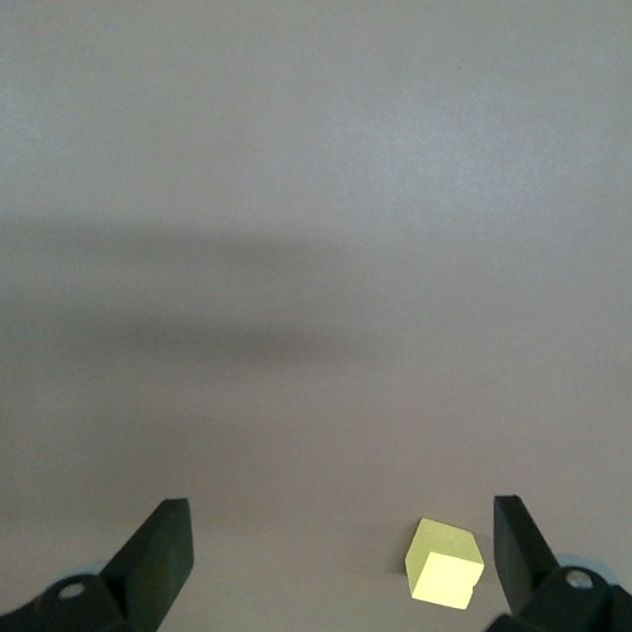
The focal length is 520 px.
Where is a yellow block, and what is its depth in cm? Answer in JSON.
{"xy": [444, 566], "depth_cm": 53.0}
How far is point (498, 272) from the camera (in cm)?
51.8
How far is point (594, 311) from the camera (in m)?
0.53
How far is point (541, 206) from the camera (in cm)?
50.5
